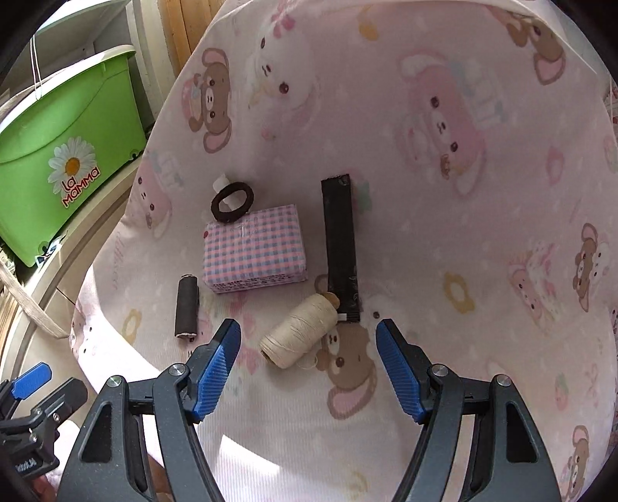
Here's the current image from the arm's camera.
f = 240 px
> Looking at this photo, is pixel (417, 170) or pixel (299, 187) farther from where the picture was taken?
pixel (299, 187)
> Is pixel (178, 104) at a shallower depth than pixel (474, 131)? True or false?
false
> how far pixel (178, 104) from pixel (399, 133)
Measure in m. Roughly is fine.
0.18m
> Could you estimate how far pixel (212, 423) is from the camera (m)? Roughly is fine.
0.11m
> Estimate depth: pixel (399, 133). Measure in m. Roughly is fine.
0.12m
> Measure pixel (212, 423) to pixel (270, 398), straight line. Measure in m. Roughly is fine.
0.04m
